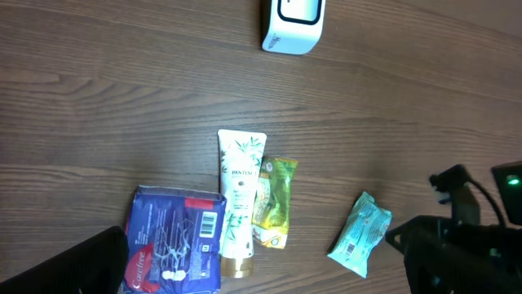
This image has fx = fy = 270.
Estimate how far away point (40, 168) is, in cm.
34.4
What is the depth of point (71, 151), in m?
0.356
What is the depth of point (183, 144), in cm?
40.2
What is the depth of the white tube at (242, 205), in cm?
39.4
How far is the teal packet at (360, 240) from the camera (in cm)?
46.9
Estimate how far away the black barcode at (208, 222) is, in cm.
35.3
